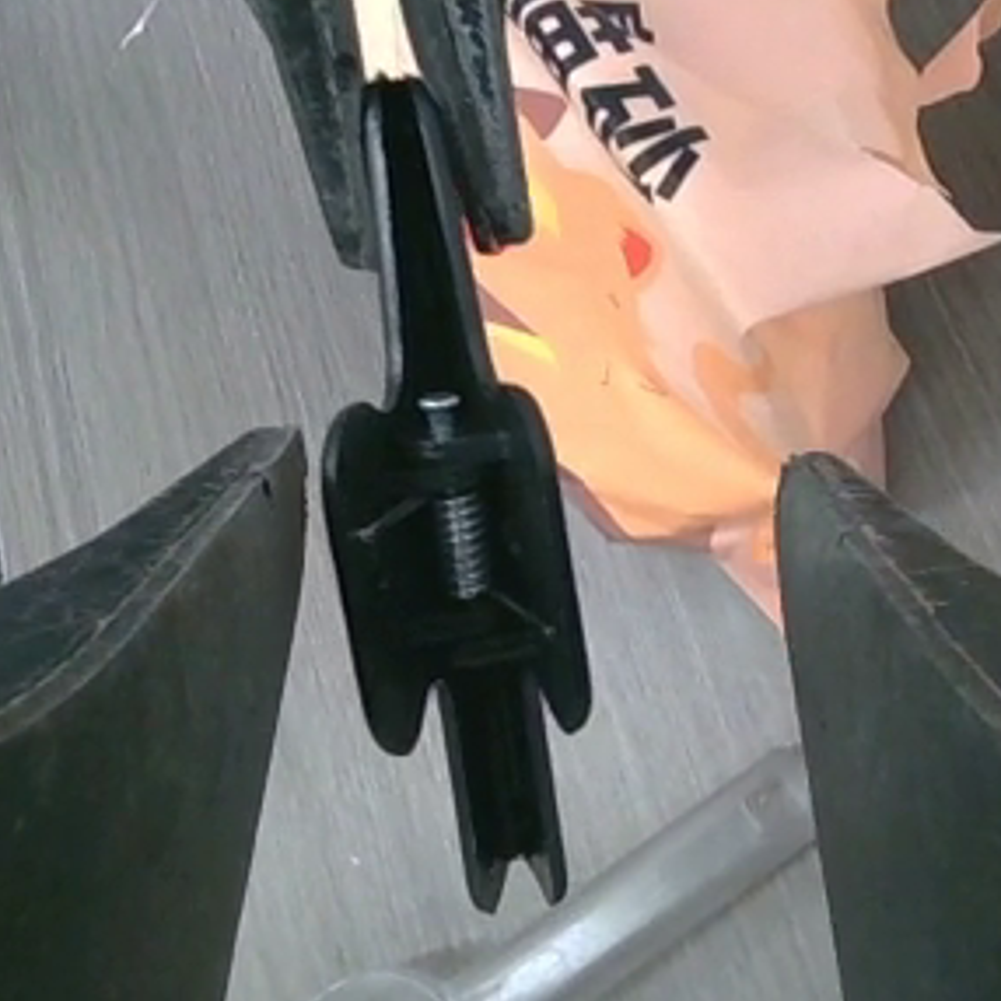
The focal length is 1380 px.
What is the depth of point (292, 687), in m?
0.438
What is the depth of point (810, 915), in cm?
37.3
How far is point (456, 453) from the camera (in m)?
0.145
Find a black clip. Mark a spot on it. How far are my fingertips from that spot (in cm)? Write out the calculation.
Where the fingertips would meet: pixel (536, 472), depth: about 14.9 cm
Black clip: pixel (442, 502), depth: about 14.5 cm
Forward = object depth - fingertip depth = 14.5 - 14.9 = -0.4 cm
Right of the fingertips: about -1.0 cm
Down from the fingertips: about 0.3 cm
Distance = sqrt(forward^2 + right^2 + down^2) = sqrt((-0.4)^2 + (-1.0)^2 + 0.3^2) = 1.1 cm
